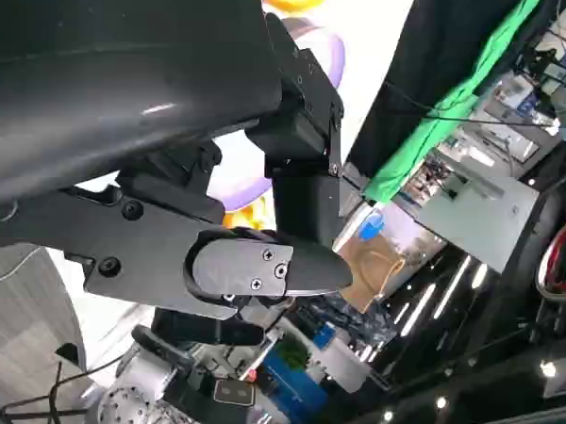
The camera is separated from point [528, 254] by 367 centimetres.
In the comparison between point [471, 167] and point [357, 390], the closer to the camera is point [471, 167].
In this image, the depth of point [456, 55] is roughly 74 centimetres.
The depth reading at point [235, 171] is 38 centimetres.
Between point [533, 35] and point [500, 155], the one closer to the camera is point [533, 35].
